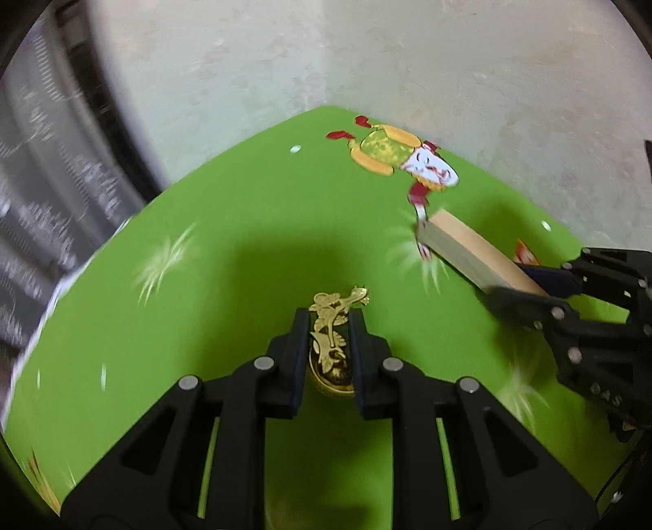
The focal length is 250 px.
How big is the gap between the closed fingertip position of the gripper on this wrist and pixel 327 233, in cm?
5.4

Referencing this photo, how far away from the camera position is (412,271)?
0.14 m

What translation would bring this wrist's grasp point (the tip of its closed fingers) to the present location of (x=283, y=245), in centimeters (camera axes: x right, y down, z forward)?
(-2.5, -4.3, 1.4)

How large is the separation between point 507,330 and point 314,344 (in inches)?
4.19

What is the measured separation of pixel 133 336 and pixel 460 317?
0.613 feet

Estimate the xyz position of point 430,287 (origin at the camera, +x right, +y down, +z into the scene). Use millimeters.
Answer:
(57, 15, 129)

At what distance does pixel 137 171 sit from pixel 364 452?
0.62m

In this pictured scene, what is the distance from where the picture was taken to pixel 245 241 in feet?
0.48

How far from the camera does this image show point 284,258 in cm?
14.0

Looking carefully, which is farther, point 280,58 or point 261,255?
point 280,58

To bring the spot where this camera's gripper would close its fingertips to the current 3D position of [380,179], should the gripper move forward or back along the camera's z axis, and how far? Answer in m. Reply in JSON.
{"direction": "forward", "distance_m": 0.044}

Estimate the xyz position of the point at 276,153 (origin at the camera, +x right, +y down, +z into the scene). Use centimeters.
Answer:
(-4.2, -8.9, 19.4)

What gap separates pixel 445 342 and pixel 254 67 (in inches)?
11.20

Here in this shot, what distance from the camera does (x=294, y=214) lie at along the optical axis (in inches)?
6.18

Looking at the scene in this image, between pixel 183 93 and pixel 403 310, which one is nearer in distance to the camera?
pixel 403 310

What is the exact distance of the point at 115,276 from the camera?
0.13m

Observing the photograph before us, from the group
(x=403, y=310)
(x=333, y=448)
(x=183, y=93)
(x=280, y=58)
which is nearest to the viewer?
(x=333, y=448)

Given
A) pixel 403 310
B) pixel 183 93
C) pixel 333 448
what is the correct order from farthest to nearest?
pixel 183 93 > pixel 403 310 > pixel 333 448

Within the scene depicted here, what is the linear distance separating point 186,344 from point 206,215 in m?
0.09

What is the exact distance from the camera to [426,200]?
0.17 m

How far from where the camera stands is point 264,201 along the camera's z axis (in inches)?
6.45

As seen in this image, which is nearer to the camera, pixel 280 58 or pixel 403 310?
pixel 403 310

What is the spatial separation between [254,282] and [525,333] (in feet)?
0.53

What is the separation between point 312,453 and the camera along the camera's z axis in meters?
0.09

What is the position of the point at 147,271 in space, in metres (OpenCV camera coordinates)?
(-0.119, 0.008, 0.136)

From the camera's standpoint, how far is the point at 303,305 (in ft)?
0.41

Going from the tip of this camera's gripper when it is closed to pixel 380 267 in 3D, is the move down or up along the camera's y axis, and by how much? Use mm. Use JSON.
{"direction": "up", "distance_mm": 31}
